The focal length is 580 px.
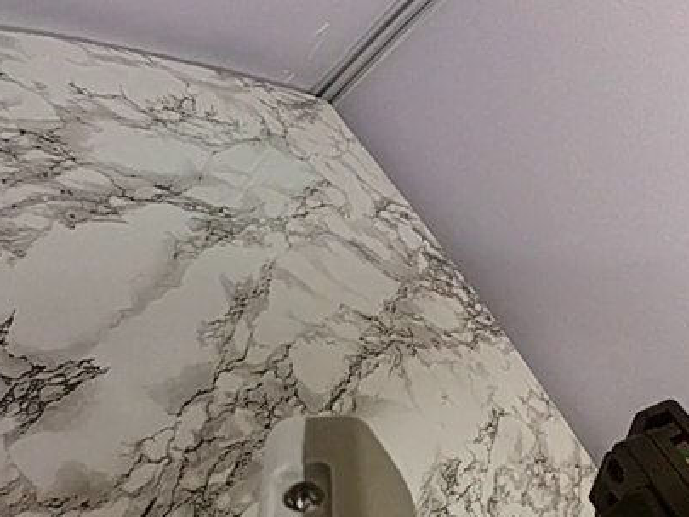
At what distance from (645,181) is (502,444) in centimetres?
38.9

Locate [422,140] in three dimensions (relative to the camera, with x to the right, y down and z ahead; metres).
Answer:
(0.112, -0.171, 0.814)

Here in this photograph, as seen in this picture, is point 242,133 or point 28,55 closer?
point 28,55

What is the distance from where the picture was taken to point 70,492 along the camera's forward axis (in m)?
0.22

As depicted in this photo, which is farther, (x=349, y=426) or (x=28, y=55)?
(x=28, y=55)

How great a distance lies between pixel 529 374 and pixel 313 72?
20.54 inches

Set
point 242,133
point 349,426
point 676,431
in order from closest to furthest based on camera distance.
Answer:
point 349,426, point 676,431, point 242,133

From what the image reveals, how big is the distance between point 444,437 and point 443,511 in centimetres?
7.6

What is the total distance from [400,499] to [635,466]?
0.325 ft

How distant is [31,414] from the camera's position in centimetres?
23.1

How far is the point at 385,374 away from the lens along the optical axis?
46.2 cm

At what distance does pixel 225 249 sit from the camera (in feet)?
1.39

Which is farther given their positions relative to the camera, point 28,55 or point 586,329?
point 586,329

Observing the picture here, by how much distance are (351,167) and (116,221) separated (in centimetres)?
40.5

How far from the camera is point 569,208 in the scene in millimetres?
716

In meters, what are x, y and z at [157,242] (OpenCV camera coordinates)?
(-0.126, -0.012, 0.374)

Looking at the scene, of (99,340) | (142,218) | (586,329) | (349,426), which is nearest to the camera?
(349,426)

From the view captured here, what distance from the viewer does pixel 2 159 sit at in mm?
318

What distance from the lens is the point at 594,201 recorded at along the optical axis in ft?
2.29

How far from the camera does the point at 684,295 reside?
25.34 inches

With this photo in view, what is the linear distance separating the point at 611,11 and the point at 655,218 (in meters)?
0.28

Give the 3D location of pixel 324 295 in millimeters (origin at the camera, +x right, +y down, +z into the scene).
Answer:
(-17, 30, 478)

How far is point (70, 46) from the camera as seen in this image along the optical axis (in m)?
0.46
